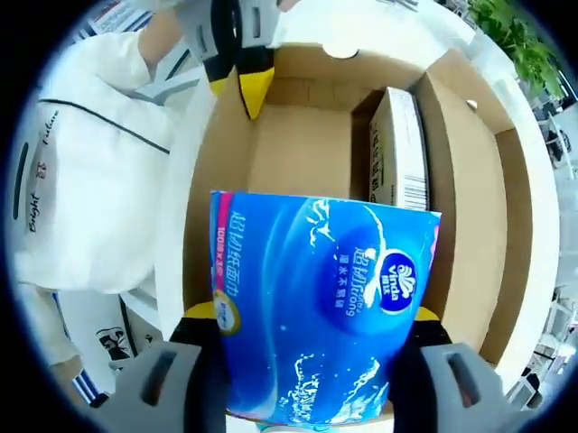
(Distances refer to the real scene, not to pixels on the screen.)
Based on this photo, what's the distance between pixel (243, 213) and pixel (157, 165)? 0.237 m
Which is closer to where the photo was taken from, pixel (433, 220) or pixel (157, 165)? pixel (433, 220)
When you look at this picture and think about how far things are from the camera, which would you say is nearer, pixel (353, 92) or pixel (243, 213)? pixel (243, 213)
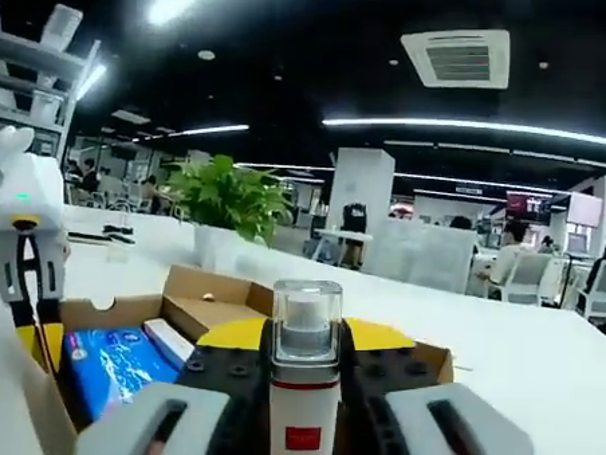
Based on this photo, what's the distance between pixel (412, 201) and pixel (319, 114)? 2.432 m
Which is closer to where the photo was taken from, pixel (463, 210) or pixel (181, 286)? pixel (181, 286)
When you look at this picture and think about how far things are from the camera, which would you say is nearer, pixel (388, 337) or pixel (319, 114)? pixel (388, 337)
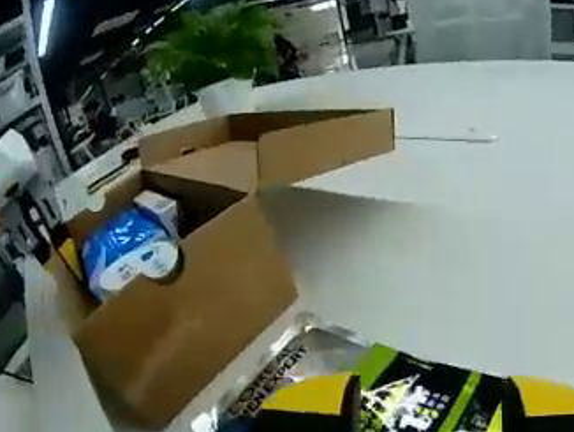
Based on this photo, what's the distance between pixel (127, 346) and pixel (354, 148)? 0.231 m
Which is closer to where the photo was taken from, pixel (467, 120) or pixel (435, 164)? pixel (435, 164)
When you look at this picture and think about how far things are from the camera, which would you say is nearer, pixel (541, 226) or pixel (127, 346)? pixel (127, 346)
